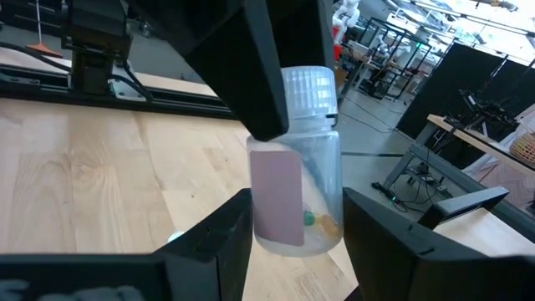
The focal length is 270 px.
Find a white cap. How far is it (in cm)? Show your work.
Pixel: (309, 79)
Edges: (307, 66), (312, 115)
Size in pixels = √((312 - 307)² + (115 - 66)²) = 49 px
Actual size ≈ 1.7 cm
Distance = focal length × actual size / size in pixels = 270 × 1.7 / 49 = 9.4 cm
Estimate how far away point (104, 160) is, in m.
0.351
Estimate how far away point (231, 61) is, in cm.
7.8
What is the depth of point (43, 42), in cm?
247.5
